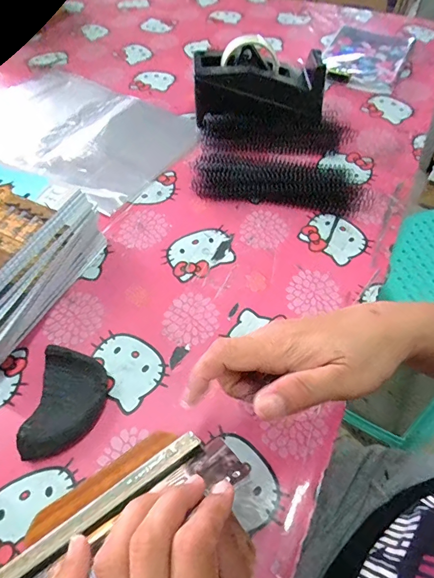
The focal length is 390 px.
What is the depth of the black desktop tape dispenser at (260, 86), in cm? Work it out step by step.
Opposite edges: (193, 80), (325, 80)
Real span ≈ 20.6 cm
Span in the image = 325 − 193 = 132 px
Distance = focal length × real span ÷ span in the image = 390 × 20.6 ÷ 132 = 60.9 cm
